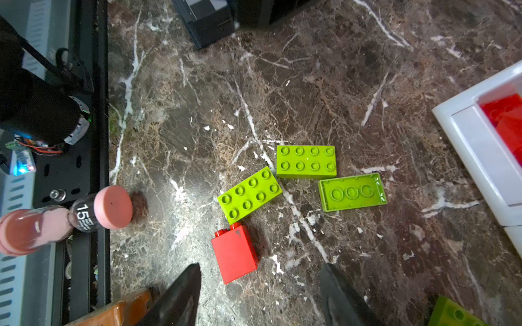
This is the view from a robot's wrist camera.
Q: If I poke the left side of the pink hourglass, as seen in the image, does it move closer to the red brick at column 234, row 253?
A: no
B: yes
A: B
Q: If the pink hourglass and the red brick at column 234, row 253 were swept leftward together in the camera's view, which of the pink hourglass or the red brick at column 234, row 253 would be at the back, liable to be bumped from behind?
A: the pink hourglass
B: the red brick
A: B
